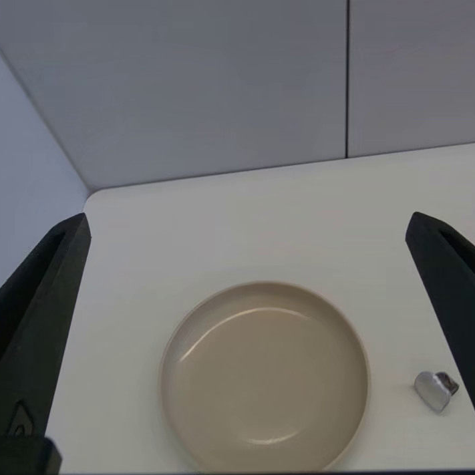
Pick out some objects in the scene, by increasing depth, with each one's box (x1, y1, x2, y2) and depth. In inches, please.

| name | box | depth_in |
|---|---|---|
| small silver metal object | [414, 371, 459, 414] | 15.5 |
| beige plate | [160, 283, 369, 472] | 17.9 |

